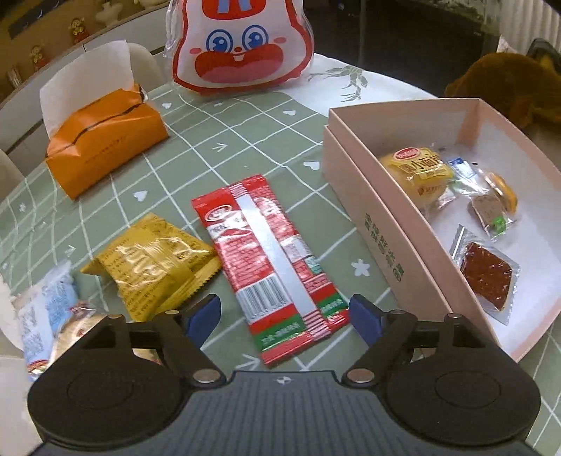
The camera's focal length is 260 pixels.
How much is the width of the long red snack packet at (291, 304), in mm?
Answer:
57 mm
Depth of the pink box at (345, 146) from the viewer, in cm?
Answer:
17.1 cm
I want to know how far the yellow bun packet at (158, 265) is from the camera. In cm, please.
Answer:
16.0 cm
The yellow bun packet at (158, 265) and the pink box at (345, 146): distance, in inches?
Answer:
6.0 in
